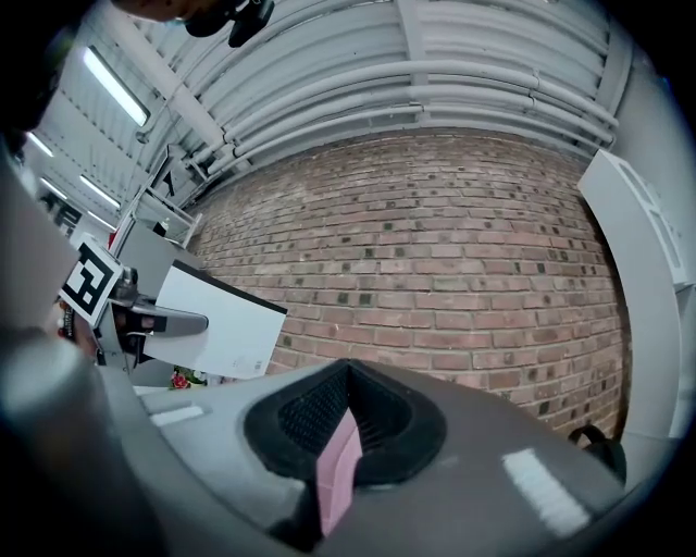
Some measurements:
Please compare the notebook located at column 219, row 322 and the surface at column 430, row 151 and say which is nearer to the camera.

The notebook located at column 219, row 322

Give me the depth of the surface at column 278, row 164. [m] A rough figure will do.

1.16 m

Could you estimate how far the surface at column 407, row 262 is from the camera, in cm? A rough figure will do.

54 cm

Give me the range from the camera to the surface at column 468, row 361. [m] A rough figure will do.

0.37 m

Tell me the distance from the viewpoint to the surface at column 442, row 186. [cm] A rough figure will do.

61 cm

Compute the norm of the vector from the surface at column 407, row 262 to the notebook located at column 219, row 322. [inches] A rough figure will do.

21 in

